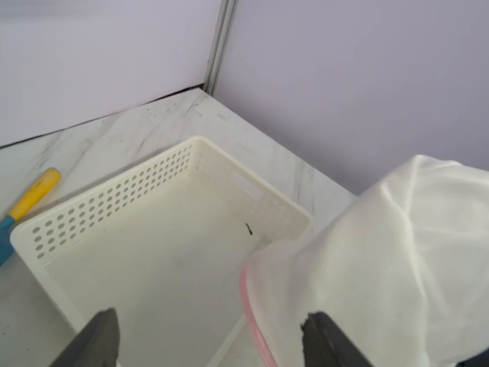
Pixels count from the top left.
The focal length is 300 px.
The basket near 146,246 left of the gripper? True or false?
true

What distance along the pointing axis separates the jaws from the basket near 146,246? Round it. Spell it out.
eleven inches

